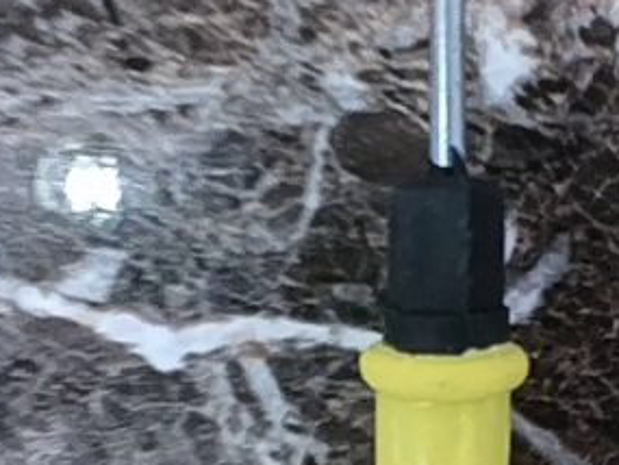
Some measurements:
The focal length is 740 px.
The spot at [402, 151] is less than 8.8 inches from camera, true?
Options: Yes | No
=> Yes
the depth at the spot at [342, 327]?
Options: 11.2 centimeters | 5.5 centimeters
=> 11.2 centimeters
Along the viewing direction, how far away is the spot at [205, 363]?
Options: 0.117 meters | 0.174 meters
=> 0.117 meters
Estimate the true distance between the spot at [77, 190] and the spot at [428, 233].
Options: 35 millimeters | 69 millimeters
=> 69 millimeters
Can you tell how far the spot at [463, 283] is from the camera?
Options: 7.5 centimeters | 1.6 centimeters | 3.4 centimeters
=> 7.5 centimeters
